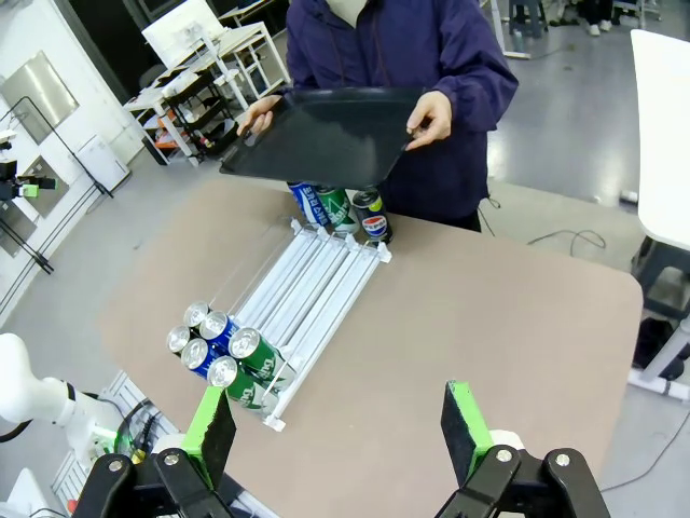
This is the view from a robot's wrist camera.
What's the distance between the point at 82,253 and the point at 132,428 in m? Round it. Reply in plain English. The distance of the point at 82,253 from the point at 132,428 is about 2.8 meters.
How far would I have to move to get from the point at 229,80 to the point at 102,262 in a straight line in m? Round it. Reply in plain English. The point at 229,80 and the point at 102,262 sit about 1.8 meters from each other.
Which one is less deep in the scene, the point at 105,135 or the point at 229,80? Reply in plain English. Of the point at 105,135 and the point at 229,80, the camera is closer to the point at 229,80.
